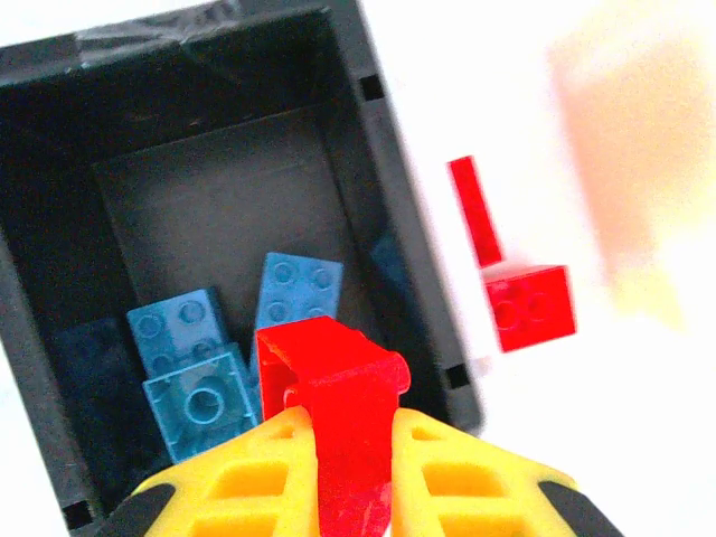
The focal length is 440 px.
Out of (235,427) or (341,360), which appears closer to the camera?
(341,360)

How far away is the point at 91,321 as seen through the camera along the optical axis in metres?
0.15

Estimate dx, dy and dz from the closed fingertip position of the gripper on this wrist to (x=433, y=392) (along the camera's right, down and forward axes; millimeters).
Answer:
(26, 5, 52)

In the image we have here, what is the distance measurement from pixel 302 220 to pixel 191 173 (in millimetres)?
53

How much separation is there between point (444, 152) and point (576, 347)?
0.394 ft

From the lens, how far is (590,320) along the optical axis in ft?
0.73

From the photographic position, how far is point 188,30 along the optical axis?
0.12 metres

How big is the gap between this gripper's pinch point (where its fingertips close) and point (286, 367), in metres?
0.03

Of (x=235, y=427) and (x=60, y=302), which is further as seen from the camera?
(x=235, y=427)

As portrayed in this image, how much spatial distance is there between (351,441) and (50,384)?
0.291 feet

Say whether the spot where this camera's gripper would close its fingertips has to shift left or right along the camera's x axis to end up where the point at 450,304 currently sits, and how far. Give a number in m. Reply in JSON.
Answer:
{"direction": "right", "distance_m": 0.029}

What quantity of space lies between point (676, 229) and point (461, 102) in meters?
0.11

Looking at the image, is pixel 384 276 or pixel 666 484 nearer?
pixel 384 276

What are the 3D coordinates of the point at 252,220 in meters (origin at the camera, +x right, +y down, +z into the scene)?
(-0.045, -0.022, 0.198)

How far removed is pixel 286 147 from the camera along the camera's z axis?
199mm

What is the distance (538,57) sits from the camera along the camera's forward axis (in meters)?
0.21

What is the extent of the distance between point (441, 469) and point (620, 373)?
0.672 ft

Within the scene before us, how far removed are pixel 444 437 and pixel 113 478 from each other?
0.11m

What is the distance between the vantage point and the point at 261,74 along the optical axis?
155mm

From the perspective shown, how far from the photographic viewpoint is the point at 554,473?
6.5 cm

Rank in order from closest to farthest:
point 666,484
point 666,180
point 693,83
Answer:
point 693,83, point 666,180, point 666,484

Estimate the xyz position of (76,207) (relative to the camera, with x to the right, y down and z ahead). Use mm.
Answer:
(-103, -23, 163)

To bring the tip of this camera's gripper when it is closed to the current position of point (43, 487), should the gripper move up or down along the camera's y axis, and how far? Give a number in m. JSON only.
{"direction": "down", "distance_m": 0.060}

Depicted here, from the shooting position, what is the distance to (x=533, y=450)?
0.22 meters

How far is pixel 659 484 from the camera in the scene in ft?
0.77

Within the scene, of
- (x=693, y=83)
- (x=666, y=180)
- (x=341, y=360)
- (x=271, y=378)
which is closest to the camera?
(x=341, y=360)

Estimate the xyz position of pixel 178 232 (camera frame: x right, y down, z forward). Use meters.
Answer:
(-0.076, -0.017, 0.193)
